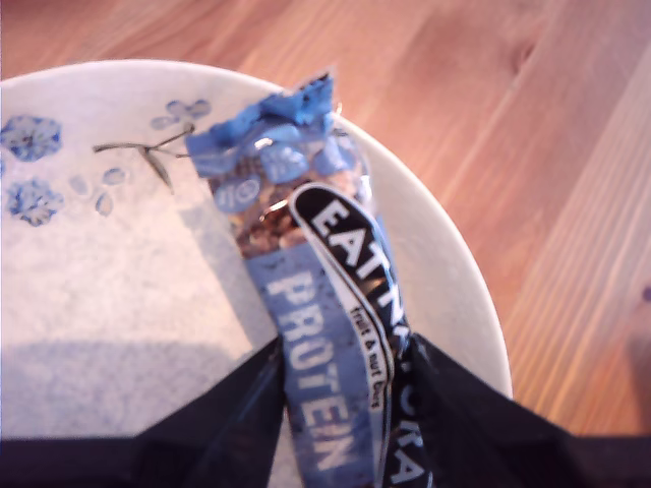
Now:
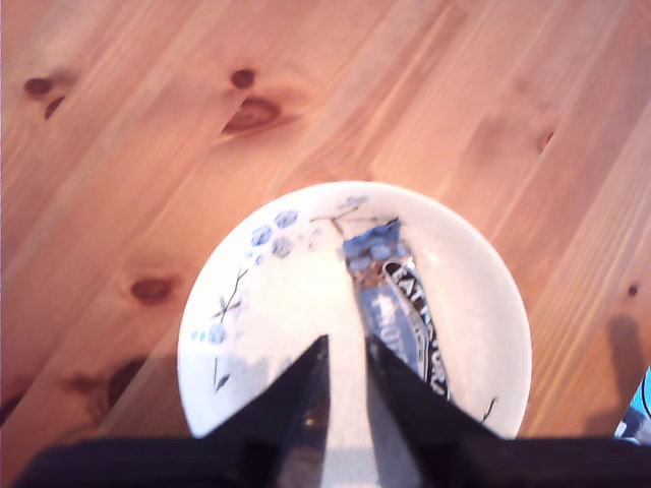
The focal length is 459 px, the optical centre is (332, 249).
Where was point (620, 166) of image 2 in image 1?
[628, 105]
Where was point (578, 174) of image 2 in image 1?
[570, 112]
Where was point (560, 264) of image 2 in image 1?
[546, 251]
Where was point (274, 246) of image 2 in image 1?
[14, 197]
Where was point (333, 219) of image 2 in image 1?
[145, 148]
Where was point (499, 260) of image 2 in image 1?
[459, 233]
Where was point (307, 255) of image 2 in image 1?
[97, 222]
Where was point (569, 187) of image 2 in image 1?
[557, 131]
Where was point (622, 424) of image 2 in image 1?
out of view
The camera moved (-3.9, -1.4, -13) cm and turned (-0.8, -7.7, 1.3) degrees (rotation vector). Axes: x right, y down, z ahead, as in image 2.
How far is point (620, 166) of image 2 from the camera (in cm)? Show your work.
In image 1: (628, 105)
Lens distortion: small
With the camera's turn undone = (628, 105) rotated by (0.8, 7.7, -1.3) degrees = (722, 74)
Parallax in x = 722 − 620 = 102 px
Pixels from centre = 722 − 332 = 390 px
Depth = (focal length × move right − pixels from centre × move ahead) ÷ parallax = (459 × (-3.9) − 390 × (-13)) ÷ 102 = (-1790.1 − (-5070)) ÷ 102 = 3279.9 ÷ 102 = 32.2 cm
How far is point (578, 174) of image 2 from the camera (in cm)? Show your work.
In image 1: (570, 112)
Lens distortion: small
With the camera's turn undone = (570, 112) rotated by (0.8, 7.7, -1.3) degrees = (652, 86)
Parallax in y = 86 − 174 = -88 px
Pixels from centre = 86 − 249 = -163 px
Depth = (focal length × move down − pixels from centre × move ahead) ÷ parallax = (459 × (-1.4) − (-163) × (-13)) ÷ (-88) = (-642.6 − 2119) ÷ (-88) = -2761.6 ÷ (-88) = 31.4 cm
